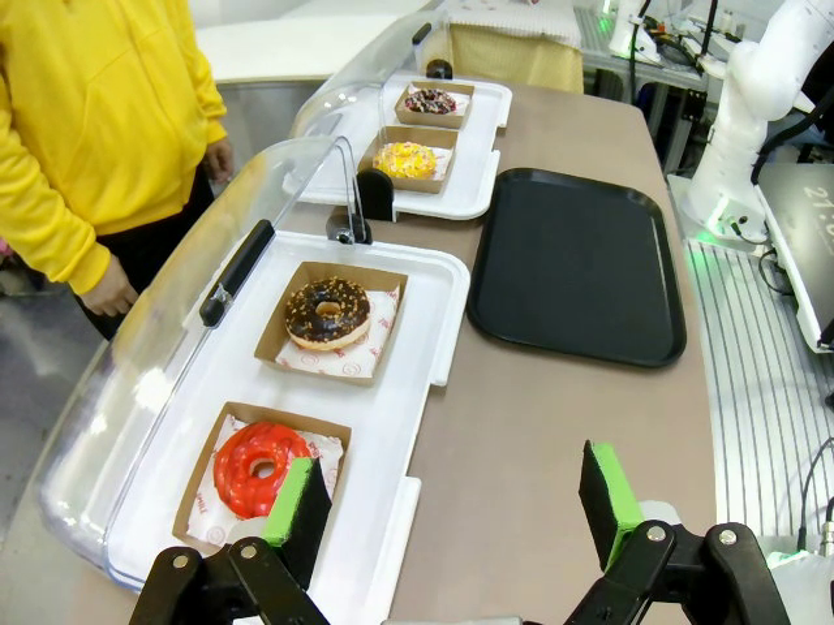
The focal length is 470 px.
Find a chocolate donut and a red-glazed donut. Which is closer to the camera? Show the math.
Chocolate donut: at (329, 313), depth ≈ 49.2 cm
Red-glazed donut: at (262, 443), depth ≈ 39.5 cm
Comparison: 39.5 < 49.2
Closer: red-glazed donut
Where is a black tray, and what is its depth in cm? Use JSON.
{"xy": [575, 272], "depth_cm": 58.0}
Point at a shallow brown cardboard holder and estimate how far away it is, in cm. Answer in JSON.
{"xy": [248, 413], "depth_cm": 42.8}
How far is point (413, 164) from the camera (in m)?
0.677
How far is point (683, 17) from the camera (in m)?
2.047
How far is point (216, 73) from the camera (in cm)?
109.2
